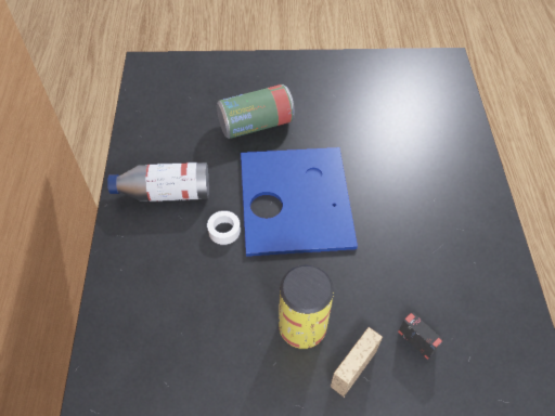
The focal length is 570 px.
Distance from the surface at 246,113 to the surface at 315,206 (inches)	8 inches
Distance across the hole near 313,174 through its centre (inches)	1 inch
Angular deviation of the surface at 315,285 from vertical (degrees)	90°
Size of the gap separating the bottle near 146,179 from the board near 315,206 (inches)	2 inches
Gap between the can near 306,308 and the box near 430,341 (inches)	4 inches
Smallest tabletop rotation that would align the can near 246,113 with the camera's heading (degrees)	69°
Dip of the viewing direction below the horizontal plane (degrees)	55°
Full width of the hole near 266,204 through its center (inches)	2 inches
